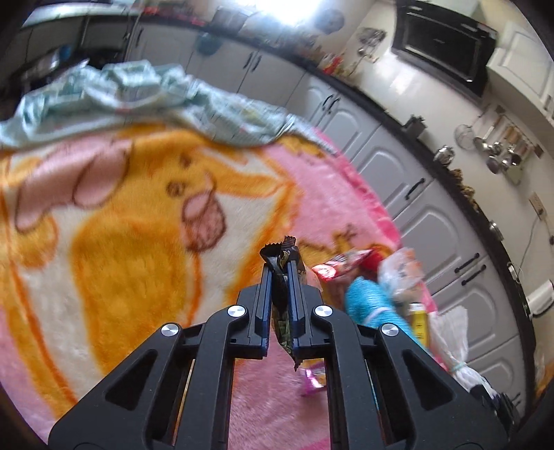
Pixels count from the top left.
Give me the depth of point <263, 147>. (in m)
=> It's roughly 0.378 meters from the lens.
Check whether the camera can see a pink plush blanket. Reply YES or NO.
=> YES
